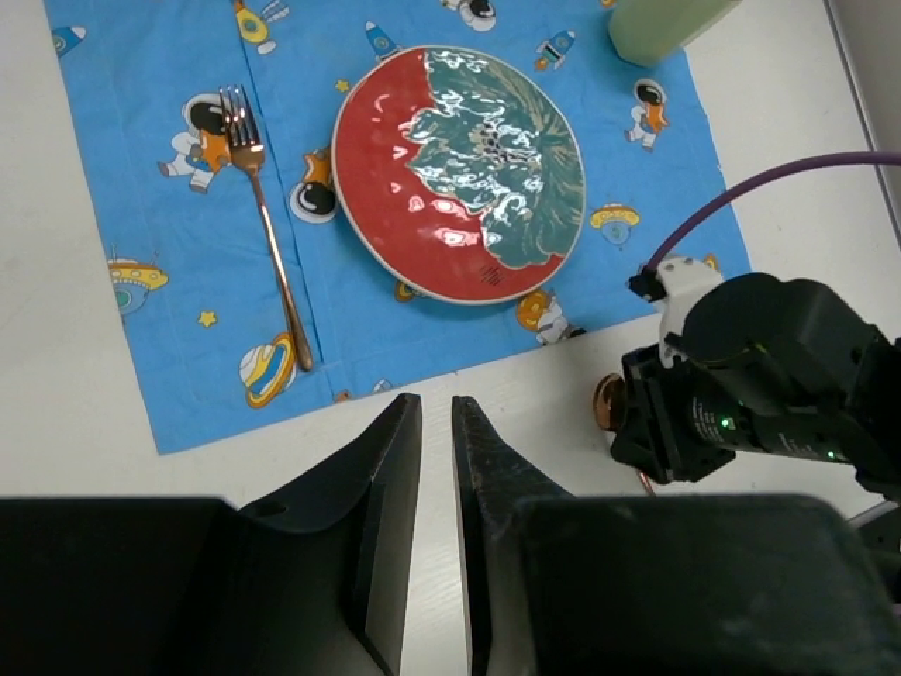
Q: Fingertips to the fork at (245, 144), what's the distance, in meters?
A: 0.342 meters
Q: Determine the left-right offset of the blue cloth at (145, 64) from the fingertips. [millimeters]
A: 216 millimeters to the left
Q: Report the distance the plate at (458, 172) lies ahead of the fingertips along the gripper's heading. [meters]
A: 0.315 meters
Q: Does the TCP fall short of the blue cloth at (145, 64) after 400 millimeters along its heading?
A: no
